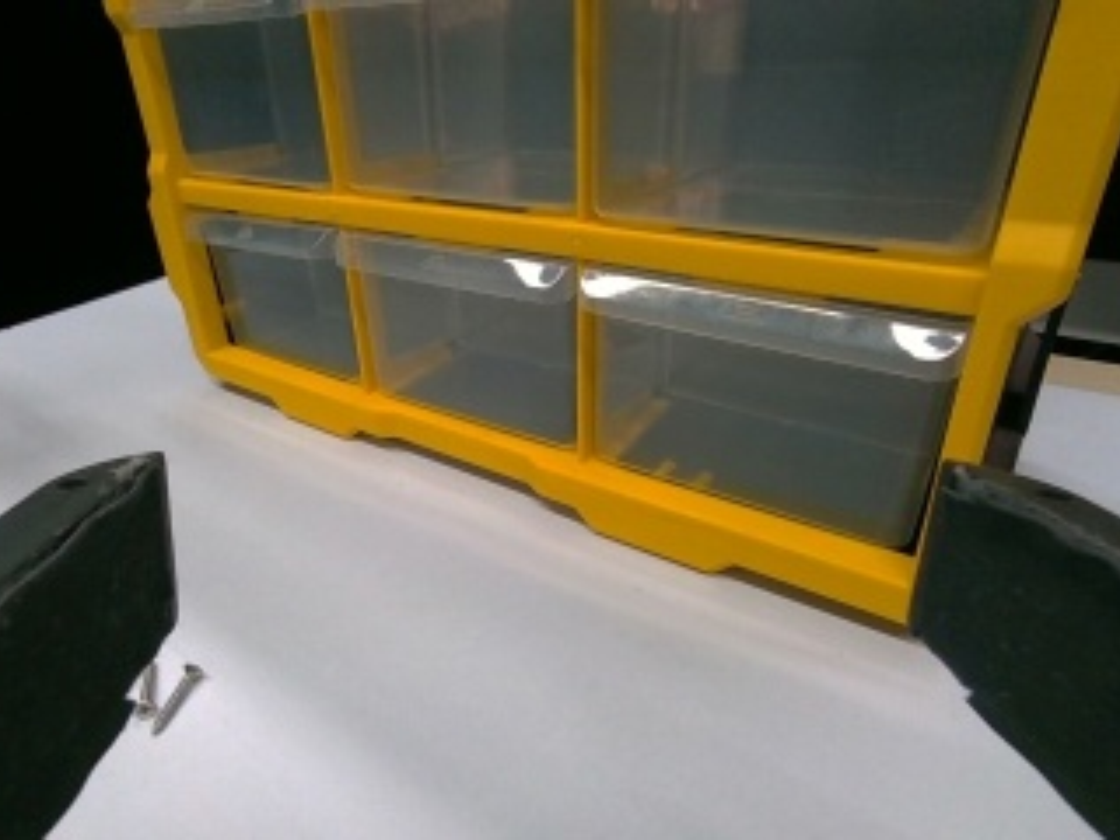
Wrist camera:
Which border of the image, right or left, is nearer to the organiser at pixel column 771, row 400?
Right.
If someone blew on the small screw at pixel column 194, row 673 from the side facing the middle of the photo, which way would it drift in the image, left or right?
Left.
